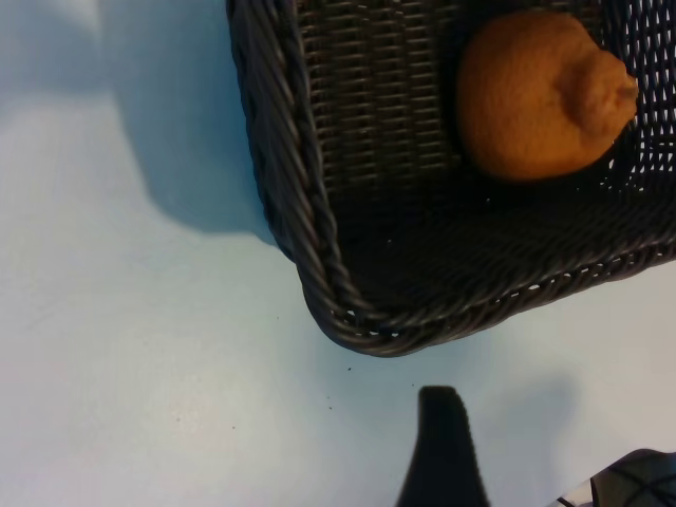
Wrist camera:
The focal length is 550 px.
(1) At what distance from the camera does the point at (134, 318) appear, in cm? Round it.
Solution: 24 cm
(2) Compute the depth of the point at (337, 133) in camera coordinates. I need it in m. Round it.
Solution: 0.26 m
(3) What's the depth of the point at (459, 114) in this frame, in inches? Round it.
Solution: 11 in
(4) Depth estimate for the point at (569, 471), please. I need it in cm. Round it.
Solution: 36 cm
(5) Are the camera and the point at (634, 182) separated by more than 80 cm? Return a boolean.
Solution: False
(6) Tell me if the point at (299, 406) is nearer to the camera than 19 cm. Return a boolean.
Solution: False
